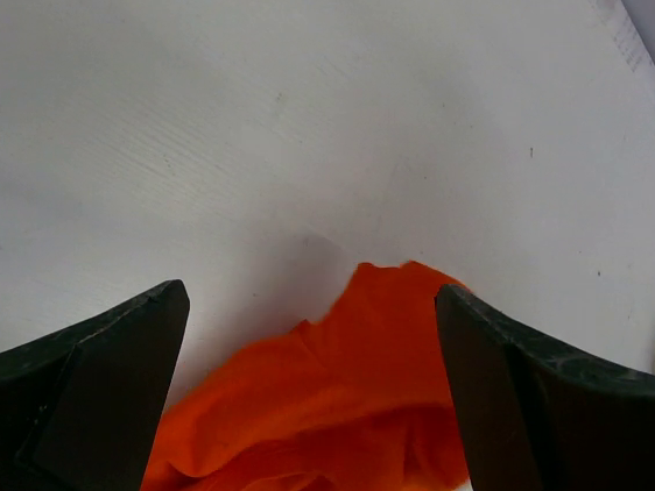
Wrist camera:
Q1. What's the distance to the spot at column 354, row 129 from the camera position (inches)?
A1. 13.1 in.

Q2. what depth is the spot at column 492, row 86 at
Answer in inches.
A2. 15.8 in.

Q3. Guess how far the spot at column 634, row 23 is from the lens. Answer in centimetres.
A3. 52.1 cm.

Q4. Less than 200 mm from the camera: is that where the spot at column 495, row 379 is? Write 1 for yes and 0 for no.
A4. 1

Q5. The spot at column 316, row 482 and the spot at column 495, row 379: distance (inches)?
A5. 9.9 in.

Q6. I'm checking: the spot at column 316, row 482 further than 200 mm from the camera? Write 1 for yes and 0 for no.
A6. 1

